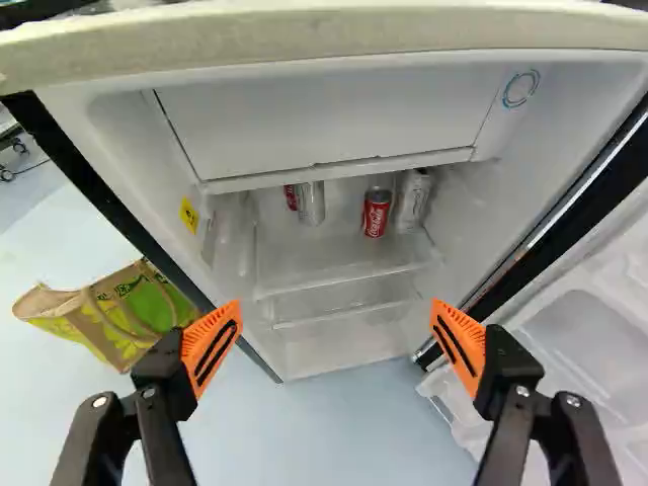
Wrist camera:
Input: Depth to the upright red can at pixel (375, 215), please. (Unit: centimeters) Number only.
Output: 49.6
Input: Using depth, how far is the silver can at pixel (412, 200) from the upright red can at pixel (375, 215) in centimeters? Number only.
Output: 7.7
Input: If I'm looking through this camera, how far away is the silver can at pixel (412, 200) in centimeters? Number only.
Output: 47.5
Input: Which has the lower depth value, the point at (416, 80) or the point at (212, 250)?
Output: point at (416, 80)
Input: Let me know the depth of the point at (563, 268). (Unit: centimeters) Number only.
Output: 28.5
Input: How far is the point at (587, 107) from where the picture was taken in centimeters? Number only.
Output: 21.7
